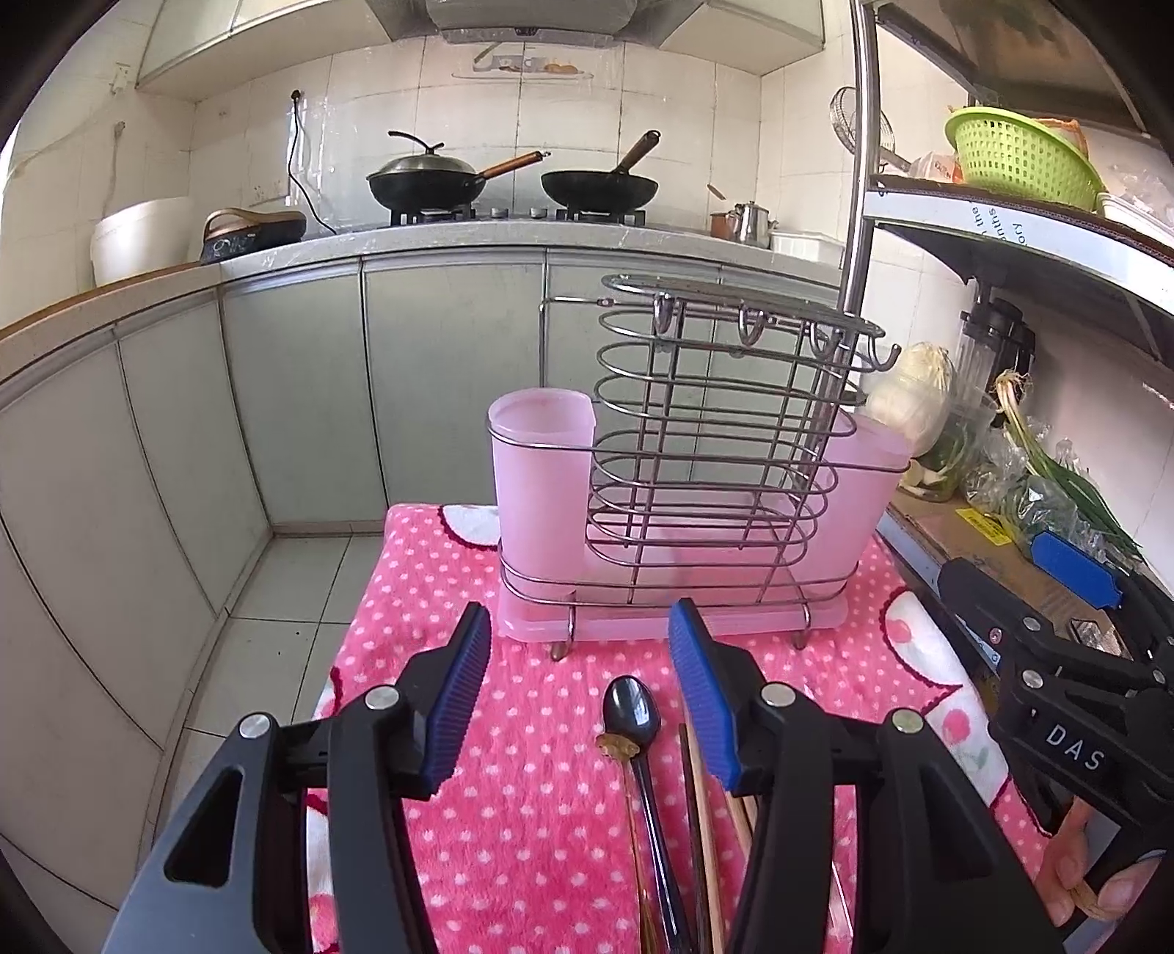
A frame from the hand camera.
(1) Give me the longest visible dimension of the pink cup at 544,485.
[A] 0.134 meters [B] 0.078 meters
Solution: [A] 0.134 meters
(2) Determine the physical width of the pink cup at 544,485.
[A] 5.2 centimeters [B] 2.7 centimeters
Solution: [A] 5.2 centimeters
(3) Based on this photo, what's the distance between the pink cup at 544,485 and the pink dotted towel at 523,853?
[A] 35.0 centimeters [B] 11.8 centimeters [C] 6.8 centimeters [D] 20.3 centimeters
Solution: [D] 20.3 centimeters
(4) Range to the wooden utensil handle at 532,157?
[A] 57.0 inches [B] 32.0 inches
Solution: [B] 32.0 inches
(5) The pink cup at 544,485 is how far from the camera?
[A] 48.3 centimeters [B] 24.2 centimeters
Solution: [B] 24.2 centimeters
